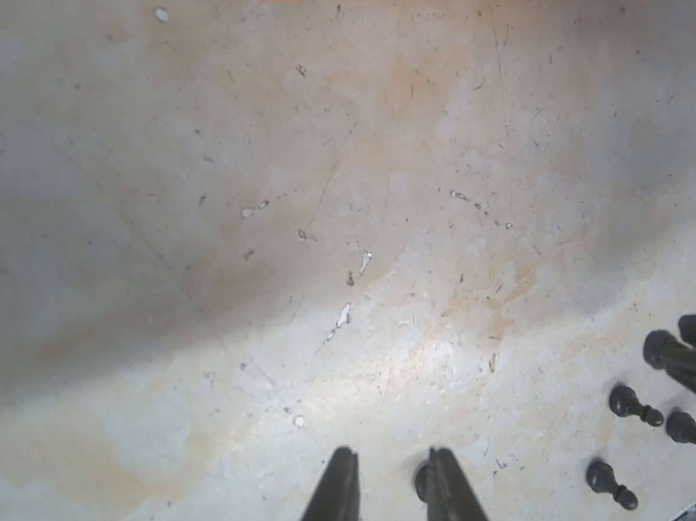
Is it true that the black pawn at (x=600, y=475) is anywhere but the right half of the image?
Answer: no
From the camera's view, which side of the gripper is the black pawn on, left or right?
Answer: right
